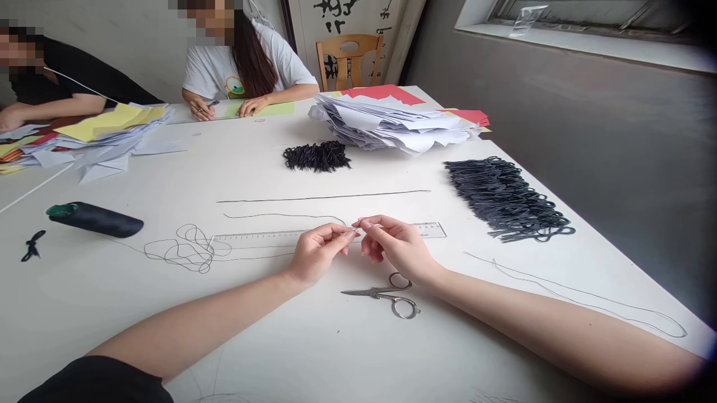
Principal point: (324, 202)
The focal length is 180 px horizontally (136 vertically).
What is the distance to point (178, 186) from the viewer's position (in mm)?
440

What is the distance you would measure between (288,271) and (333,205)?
0.182 m

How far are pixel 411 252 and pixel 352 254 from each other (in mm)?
101

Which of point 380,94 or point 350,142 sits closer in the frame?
point 350,142

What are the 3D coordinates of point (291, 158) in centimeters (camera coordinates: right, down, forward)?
(-8.8, -15.2, 46.5)

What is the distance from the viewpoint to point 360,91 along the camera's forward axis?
2.599 ft

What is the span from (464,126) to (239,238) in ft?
2.186

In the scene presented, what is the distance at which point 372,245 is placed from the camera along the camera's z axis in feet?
0.814

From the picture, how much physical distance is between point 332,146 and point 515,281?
0.464m

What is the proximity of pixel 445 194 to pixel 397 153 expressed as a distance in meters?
0.182

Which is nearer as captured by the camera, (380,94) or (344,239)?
(344,239)

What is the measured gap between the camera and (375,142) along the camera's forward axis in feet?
1.372

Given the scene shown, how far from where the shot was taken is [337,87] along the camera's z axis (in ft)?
4.168

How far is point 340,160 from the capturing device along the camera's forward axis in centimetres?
42.9

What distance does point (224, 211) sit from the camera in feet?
1.243

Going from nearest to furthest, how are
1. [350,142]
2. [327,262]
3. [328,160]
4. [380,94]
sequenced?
[327,262] < [328,160] < [350,142] < [380,94]

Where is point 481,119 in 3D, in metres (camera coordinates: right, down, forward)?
(0.502, -0.355, 0.569)

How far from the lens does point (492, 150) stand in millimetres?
443

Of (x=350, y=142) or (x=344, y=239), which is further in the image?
(x=350, y=142)

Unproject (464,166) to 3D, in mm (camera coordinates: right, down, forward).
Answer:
(313, -108, 396)

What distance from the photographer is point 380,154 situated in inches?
17.97

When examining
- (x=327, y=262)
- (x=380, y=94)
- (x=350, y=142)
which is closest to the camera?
(x=327, y=262)

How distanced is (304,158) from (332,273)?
13.83 inches
